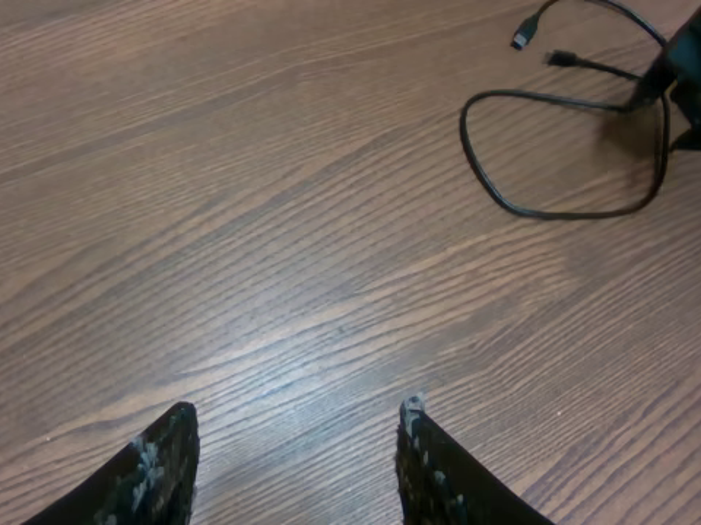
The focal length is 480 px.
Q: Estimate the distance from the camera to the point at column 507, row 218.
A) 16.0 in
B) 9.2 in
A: A
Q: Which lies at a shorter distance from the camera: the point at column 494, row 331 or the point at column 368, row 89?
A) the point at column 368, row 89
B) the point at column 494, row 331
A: B
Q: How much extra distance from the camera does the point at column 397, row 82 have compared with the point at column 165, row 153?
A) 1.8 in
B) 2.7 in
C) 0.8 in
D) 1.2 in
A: B
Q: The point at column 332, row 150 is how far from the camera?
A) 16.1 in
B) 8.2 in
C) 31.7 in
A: A
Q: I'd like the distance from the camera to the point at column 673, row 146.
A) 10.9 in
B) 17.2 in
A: B
